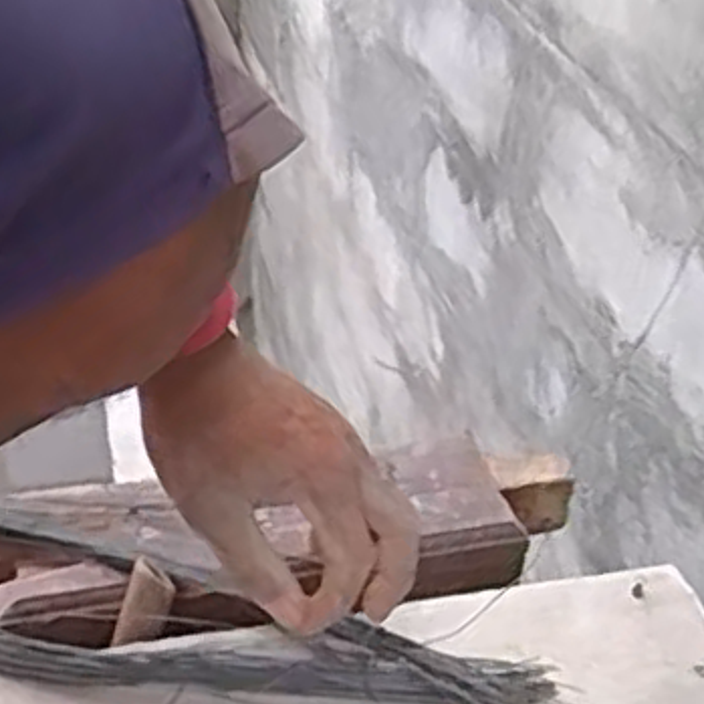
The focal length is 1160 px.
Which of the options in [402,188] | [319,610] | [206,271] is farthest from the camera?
[402,188]

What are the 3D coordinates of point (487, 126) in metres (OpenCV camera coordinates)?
(0.145, -0.241, 1.264)

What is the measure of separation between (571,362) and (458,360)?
1.104ft

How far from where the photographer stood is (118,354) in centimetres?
35.1

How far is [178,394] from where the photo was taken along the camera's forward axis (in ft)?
1.69

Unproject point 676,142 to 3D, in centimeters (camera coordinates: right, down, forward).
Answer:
(23.9, -15.3, 86.8)

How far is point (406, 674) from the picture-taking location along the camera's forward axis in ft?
1.85

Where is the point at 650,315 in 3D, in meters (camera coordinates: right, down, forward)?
(0.240, -0.028, 0.943)

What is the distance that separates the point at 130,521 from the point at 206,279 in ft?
1.28

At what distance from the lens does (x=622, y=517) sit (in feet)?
3.33

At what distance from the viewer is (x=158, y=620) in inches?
24.09

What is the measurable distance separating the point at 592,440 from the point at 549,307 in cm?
14.8

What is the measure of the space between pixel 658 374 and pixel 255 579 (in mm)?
526

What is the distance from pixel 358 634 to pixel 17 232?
34.8cm

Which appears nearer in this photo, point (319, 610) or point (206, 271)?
point (206, 271)

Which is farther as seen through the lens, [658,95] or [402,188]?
[402,188]

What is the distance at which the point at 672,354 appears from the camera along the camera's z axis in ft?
2.99

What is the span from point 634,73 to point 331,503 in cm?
55.2

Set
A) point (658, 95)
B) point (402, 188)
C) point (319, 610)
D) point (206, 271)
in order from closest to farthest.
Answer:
point (206, 271) < point (319, 610) < point (658, 95) < point (402, 188)

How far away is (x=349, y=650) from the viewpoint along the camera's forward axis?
0.58 m

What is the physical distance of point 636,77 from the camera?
0.92m

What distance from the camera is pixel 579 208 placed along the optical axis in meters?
1.05

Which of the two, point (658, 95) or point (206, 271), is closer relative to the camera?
point (206, 271)
